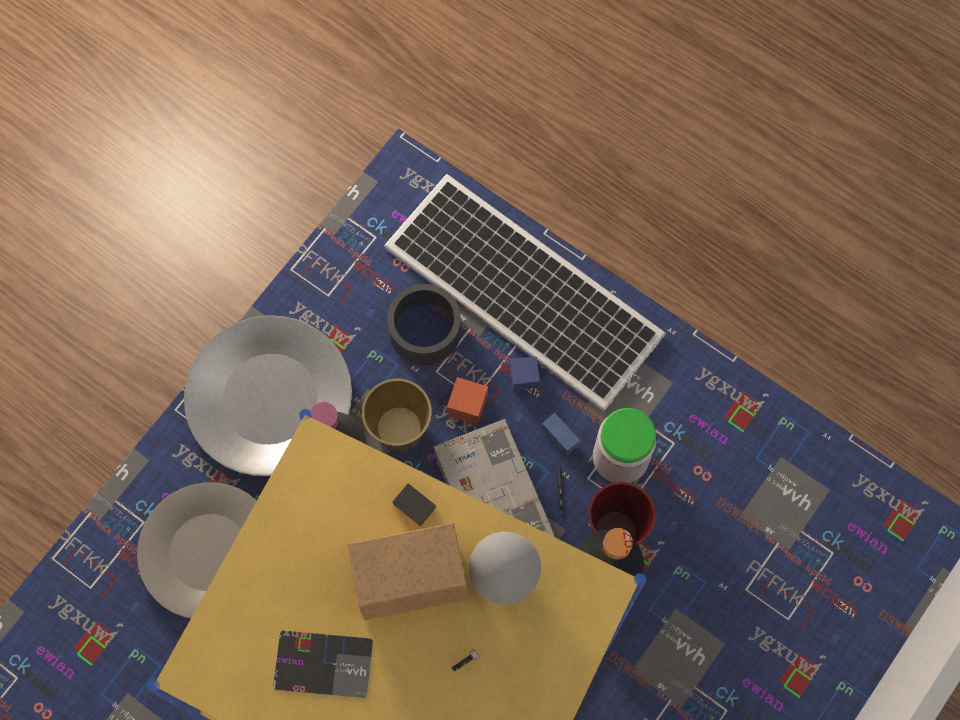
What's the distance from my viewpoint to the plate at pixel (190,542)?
1.98 m
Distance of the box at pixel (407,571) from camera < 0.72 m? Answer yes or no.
no
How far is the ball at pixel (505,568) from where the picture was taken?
1.44 m
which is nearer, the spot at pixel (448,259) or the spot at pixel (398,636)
the spot at pixel (398,636)
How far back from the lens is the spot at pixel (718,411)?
2.04 m
